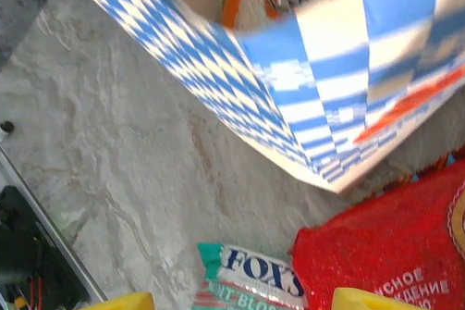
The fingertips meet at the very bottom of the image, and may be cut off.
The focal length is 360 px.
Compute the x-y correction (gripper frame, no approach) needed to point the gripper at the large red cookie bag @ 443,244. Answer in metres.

It's 0.14 metres to the right and 0.08 metres down in the gripper's frame.

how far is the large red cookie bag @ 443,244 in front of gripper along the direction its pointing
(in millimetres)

128 millimetres in the pointing direction.

